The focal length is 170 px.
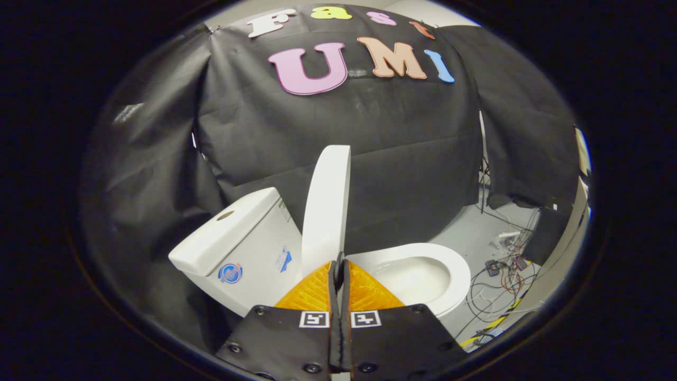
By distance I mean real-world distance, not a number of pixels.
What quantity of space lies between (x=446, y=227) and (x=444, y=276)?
0.829 meters

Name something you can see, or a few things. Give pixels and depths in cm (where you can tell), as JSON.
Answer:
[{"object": "cistern", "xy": [232, 241], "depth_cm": 23.2}, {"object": "open bowl", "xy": [414, 277]}, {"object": "seat", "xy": [459, 270], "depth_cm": 31.8}, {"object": "toilet lid", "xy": [327, 204]}, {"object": "floor", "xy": [465, 232], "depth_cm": 92.9}]

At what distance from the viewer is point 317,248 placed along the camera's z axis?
134 millimetres

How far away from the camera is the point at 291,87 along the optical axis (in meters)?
0.524

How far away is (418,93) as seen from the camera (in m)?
0.610

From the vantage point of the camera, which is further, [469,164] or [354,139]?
[469,164]

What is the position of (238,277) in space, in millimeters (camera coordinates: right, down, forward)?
(-169, 149, 215)

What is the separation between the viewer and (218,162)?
0.540 metres

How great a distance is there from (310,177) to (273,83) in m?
0.482

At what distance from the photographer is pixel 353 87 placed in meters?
0.559

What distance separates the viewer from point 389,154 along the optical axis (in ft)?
2.261

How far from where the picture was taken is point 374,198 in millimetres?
749

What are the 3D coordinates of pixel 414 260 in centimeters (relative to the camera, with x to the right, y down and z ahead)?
(20.9, 20.9, 44.4)

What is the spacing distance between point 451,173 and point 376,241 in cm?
57.9

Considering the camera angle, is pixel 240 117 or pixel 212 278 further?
pixel 240 117

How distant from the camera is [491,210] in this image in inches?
43.42

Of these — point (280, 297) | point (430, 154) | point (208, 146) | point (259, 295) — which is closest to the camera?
point (259, 295)

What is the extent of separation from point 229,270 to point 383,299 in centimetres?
24.2
